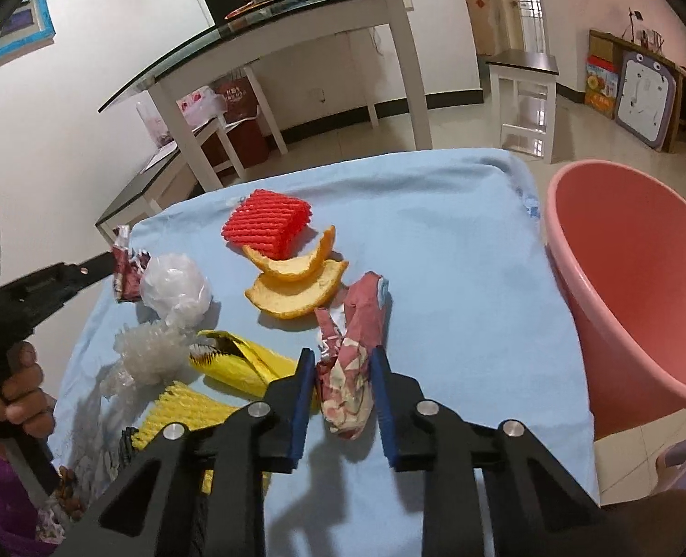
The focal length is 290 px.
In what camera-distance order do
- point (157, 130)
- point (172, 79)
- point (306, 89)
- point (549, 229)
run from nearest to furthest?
point (549, 229) < point (172, 79) < point (157, 130) < point (306, 89)

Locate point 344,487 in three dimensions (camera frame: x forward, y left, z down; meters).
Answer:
(0.107, -0.001, 0.098)

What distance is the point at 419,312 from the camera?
16.0 cm

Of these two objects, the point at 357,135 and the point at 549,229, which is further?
the point at 357,135

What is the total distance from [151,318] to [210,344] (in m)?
0.13

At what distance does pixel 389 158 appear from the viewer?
0.26 meters

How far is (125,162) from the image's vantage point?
0.94m

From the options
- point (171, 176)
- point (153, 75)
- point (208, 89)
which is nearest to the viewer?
point (153, 75)

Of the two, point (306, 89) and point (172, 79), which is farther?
point (306, 89)

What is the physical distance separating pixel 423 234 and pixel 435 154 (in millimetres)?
105

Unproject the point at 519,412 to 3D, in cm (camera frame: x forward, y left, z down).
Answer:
(10.1, -8.1, 6.1)

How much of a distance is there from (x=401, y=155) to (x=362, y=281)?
172mm

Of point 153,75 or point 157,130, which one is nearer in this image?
point 153,75

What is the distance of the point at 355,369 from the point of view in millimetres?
110

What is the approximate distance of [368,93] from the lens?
1.47 m

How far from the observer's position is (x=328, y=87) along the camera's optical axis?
1.47m

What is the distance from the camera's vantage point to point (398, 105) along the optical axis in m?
1.56

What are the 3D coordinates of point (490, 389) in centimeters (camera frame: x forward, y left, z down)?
(11.6, -7.1, 5.3)

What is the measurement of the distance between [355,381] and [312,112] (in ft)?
6.06

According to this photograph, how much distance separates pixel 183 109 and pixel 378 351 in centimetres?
182.4

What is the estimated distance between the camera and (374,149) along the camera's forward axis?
1350mm

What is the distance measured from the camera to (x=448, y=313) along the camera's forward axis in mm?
153
